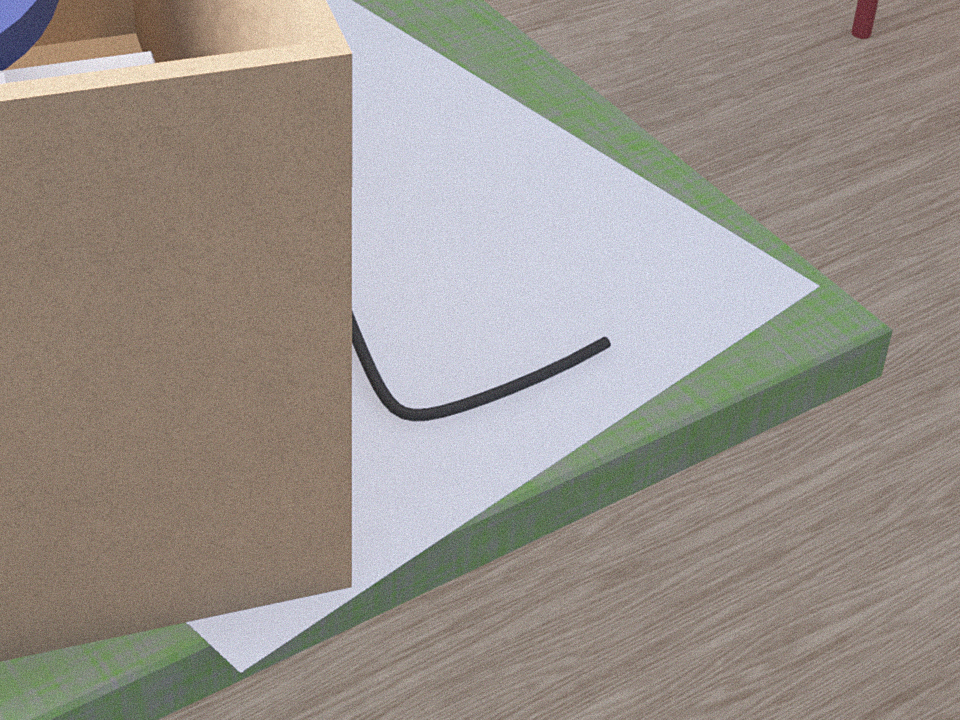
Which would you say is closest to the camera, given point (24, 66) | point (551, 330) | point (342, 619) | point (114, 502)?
point (114, 502)

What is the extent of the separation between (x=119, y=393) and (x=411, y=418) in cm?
17.5

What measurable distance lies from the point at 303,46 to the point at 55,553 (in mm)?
194

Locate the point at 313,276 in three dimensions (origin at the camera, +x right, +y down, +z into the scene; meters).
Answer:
(-0.050, -0.025, 0.573)

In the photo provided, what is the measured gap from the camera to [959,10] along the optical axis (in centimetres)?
270.0

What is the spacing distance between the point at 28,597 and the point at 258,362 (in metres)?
0.116

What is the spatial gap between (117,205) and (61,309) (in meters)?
0.039

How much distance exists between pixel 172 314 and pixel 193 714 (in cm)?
120.9

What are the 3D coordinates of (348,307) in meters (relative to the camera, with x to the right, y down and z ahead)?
(-0.040, -0.016, 0.585)

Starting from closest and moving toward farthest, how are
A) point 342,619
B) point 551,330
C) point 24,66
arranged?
point 342,619 < point 551,330 < point 24,66

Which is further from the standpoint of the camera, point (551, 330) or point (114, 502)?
point (551, 330)

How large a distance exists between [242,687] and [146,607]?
112.3cm

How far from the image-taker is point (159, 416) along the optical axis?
59.0 cm

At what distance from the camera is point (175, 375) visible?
58.1cm

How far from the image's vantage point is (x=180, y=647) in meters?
0.648

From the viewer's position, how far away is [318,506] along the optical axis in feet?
2.095

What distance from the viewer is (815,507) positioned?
76.67 inches

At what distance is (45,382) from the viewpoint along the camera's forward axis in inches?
22.32

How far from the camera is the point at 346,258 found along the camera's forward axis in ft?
1.878

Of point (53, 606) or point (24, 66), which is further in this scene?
point (24, 66)

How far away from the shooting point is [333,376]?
0.602 m

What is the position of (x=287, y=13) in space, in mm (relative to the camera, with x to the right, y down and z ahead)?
(-57, -102, 561)
